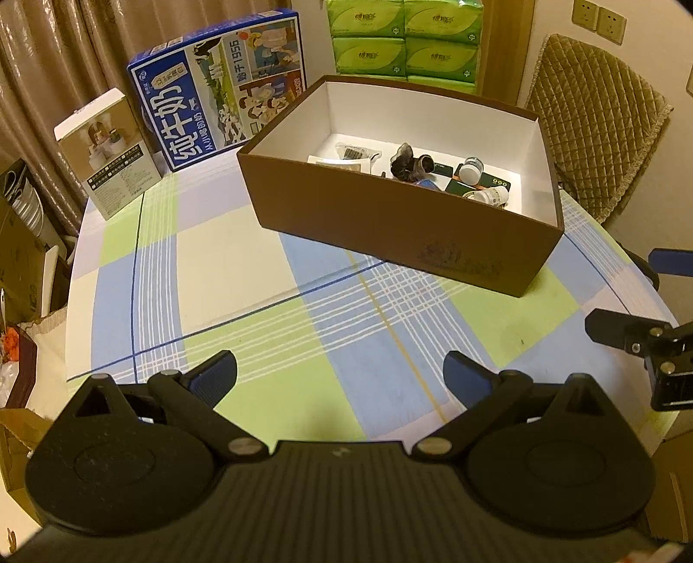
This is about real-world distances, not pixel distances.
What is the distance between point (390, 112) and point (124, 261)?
1.554 feet

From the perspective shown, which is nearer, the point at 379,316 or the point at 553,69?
the point at 379,316

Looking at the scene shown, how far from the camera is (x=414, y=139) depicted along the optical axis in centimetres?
49.0

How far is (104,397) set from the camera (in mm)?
72

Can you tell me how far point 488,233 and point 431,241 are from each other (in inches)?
2.48

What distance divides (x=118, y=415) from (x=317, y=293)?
301mm

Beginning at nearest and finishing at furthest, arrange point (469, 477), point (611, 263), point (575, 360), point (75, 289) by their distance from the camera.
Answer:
point (469, 477), point (575, 360), point (611, 263), point (75, 289)

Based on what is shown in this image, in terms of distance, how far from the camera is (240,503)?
43 millimetres

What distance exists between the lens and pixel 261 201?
1.224 ft

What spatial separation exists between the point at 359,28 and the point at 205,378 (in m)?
0.58

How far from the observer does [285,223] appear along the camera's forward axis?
1.294ft

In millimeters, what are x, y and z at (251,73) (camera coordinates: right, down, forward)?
(-146, -335, 446)

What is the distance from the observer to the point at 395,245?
35.0 centimetres

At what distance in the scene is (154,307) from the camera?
1.182 ft

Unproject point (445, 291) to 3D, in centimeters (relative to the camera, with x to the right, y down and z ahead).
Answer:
(12.0, 1.8, 34.9)

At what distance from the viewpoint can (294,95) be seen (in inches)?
20.14

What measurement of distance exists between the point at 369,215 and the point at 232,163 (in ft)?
1.05

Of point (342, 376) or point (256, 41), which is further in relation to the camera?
point (256, 41)

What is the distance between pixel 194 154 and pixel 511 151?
0.54 m

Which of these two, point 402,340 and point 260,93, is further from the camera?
point 260,93

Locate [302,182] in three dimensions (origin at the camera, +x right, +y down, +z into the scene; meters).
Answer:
(-0.039, -0.096, 0.323)

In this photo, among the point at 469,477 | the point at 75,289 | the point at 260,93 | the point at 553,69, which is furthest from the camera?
the point at 553,69

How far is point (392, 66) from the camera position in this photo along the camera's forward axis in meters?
0.50
